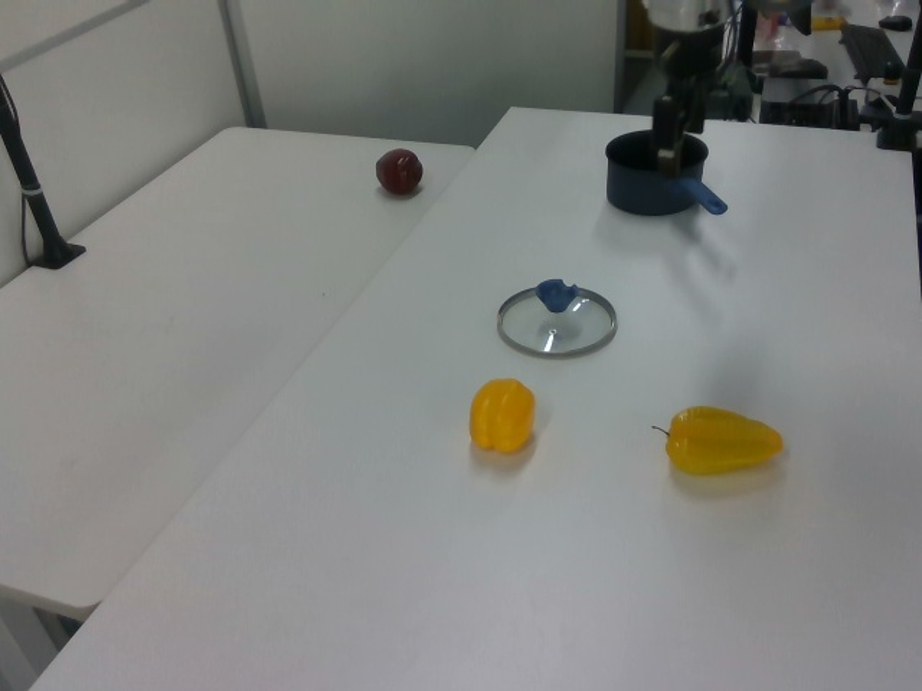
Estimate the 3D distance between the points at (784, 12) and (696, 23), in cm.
11.4
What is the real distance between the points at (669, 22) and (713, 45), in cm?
5.9
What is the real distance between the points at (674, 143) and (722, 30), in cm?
12.6
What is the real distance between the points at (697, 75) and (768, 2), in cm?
16.1
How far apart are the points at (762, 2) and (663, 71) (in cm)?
17.5
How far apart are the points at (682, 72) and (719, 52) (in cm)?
4.5
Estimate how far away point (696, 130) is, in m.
1.08
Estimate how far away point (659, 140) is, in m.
0.99
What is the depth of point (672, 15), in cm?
90.3
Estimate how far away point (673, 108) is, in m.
0.94
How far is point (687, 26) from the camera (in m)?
0.90
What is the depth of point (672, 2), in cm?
89.4
